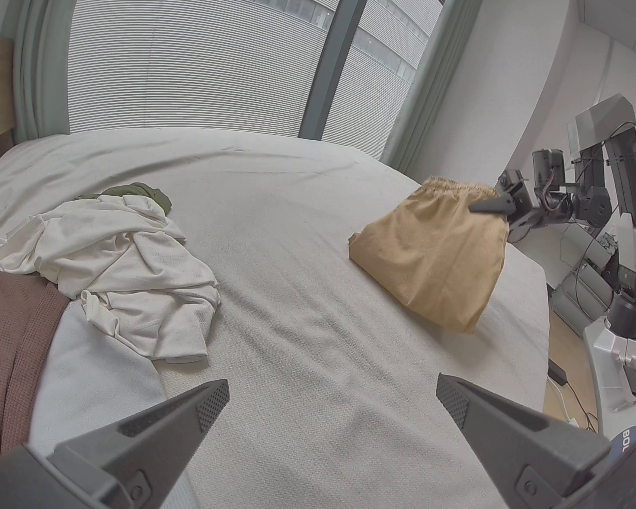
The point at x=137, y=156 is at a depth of 0.449 metres.
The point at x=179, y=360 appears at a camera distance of 0.162 metres.
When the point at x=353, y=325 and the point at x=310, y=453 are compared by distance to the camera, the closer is the point at x=310, y=453.
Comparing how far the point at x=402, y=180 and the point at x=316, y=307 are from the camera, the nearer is the point at x=316, y=307.
